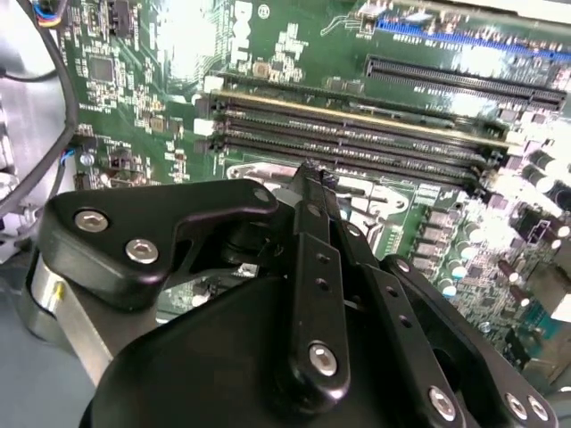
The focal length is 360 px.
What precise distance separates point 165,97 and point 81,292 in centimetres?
13.9

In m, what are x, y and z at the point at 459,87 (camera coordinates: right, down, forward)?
(0.079, -0.056, 0.158)

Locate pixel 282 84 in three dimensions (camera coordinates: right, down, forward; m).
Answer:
(-0.001, -0.063, 0.174)

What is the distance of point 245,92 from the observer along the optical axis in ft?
0.570

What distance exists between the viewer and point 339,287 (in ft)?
0.275

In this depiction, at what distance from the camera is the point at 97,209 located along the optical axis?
0.076 metres

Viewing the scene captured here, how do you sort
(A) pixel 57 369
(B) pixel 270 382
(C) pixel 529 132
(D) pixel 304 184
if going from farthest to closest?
(A) pixel 57 369 > (C) pixel 529 132 > (D) pixel 304 184 > (B) pixel 270 382

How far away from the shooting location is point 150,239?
0.247 ft

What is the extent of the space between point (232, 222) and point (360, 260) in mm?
41

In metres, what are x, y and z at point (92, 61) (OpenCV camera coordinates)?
(-0.098, -0.077, 0.179)

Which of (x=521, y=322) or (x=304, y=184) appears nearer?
(x=304, y=184)

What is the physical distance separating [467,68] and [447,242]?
0.096 metres

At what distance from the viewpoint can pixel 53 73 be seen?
0.616 feet

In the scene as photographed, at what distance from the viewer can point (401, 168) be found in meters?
0.185

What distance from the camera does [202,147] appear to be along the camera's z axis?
0.175 meters

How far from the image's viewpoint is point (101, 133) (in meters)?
0.198

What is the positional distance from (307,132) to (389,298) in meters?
0.113

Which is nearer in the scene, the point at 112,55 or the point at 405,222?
the point at 112,55

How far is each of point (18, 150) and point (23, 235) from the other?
0.063 m

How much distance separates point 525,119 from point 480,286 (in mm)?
104

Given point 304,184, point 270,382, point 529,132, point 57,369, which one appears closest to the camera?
point 270,382

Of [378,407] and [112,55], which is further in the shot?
[112,55]

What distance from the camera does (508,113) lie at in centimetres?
16.9
